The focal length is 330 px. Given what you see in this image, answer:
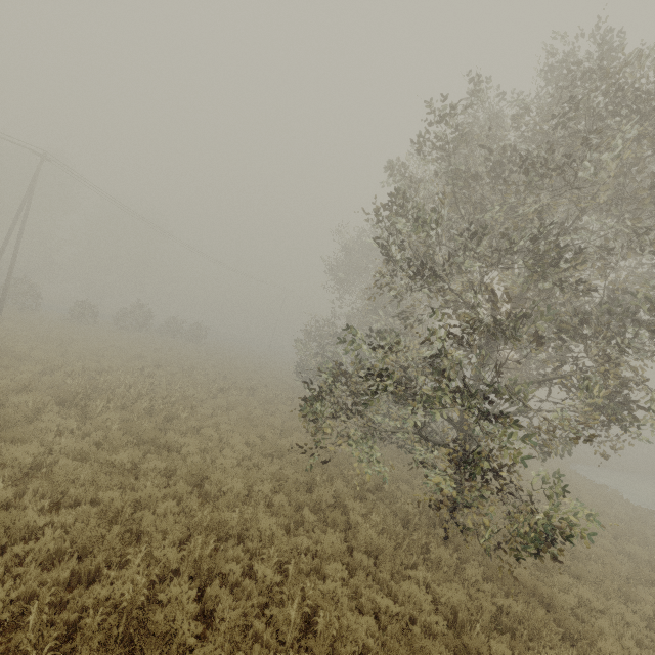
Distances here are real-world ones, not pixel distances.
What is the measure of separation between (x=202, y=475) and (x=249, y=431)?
4181 mm

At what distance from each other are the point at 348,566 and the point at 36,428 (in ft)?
30.6

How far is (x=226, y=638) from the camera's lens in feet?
15.6

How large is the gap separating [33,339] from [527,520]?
2452 cm

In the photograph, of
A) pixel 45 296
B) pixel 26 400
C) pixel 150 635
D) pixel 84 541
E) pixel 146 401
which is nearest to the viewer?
pixel 150 635

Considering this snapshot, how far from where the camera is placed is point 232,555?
21.4 feet

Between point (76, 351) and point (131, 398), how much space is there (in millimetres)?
8137

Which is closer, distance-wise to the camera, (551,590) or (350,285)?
(551,590)

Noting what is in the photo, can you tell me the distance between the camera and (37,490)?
6.96 metres

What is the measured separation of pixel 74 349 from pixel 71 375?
5.75 m

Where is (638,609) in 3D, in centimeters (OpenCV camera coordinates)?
(846, 768, 892)

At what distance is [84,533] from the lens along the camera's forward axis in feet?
19.3

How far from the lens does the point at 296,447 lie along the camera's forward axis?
42.5ft

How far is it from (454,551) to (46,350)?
21.2 m

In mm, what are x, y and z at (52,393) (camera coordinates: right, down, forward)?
(-10147, 2438, 12094)

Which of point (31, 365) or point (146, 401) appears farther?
point (31, 365)

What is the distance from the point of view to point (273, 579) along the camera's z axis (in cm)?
599

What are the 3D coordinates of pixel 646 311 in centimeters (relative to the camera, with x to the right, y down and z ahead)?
(635, -32, 652)

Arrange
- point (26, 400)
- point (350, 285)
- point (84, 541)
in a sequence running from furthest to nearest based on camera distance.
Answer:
point (350, 285)
point (26, 400)
point (84, 541)

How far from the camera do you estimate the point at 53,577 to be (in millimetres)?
4914

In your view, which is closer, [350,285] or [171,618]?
[171,618]

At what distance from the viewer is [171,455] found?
9.82m

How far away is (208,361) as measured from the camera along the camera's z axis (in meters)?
28.7
